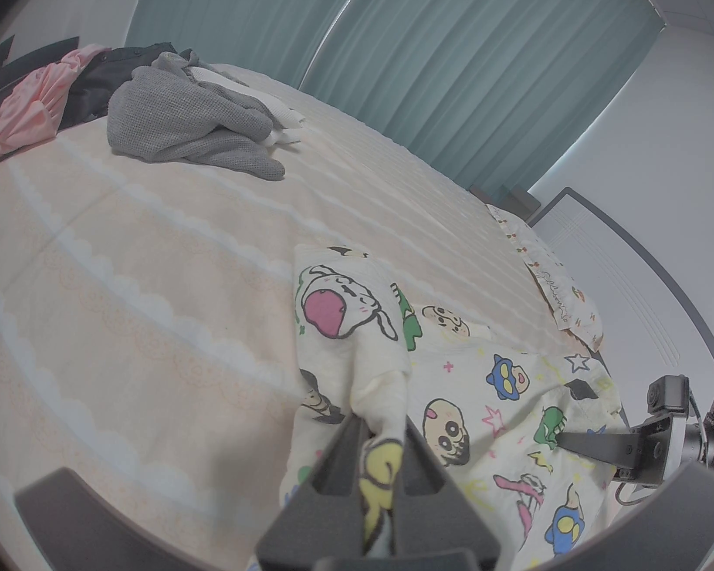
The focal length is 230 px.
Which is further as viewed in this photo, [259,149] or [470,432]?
[259,149]

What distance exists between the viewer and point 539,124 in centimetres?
101.5

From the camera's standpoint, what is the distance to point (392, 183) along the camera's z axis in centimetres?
47.5

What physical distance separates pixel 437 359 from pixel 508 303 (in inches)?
12.58

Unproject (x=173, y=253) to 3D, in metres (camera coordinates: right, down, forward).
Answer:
(-0.134, -0.024, 0.140)

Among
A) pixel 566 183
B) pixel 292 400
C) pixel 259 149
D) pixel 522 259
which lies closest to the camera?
pixel 292 400

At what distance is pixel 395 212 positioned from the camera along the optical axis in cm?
36.8

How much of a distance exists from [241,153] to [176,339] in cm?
23.2

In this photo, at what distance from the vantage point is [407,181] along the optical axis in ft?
1.838

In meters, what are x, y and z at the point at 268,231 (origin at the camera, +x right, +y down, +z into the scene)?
(-0.081, -0.049, 0.198)

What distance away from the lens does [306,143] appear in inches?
15.77

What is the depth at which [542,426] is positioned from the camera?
13.1cm

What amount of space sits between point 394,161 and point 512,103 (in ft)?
3.717

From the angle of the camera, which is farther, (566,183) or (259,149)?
(566,183)

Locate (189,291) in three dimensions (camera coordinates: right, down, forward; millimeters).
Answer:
(-110, 3, 130)

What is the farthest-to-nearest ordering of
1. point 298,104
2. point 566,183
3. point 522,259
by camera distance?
1. point 566,183
2. point 522,259
3. point 298,104

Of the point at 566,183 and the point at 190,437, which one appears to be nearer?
the point at 190,437

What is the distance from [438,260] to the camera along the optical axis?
329 millimetres

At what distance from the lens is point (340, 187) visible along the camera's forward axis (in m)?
0.331

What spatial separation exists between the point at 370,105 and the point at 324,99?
27.6 cm

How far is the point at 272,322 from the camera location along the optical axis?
14.7cm

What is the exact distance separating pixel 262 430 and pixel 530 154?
1.939m

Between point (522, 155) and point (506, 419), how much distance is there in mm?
1797
